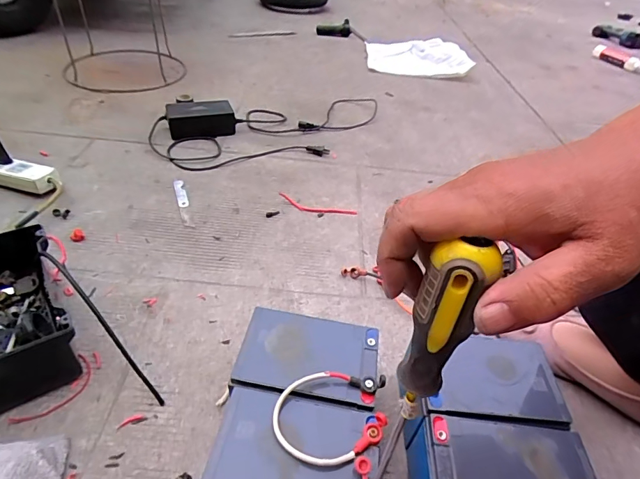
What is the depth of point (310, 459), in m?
0.376
